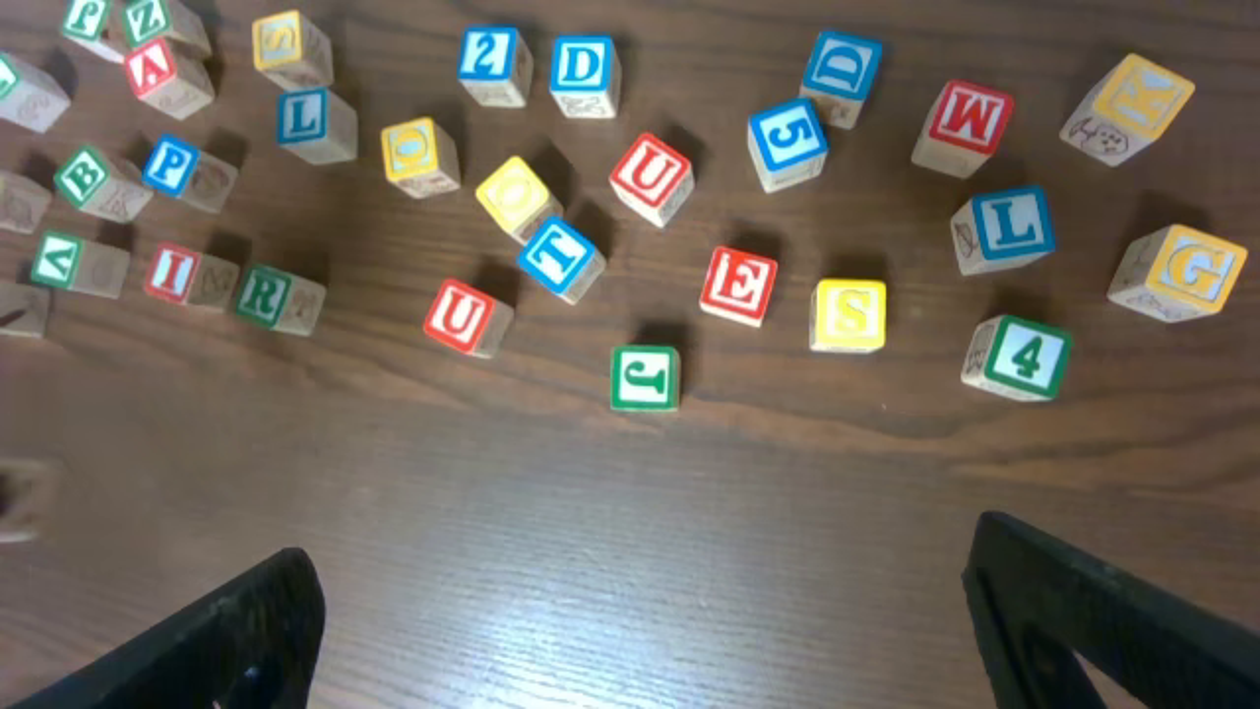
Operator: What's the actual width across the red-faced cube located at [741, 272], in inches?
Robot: ~1.2 inches.
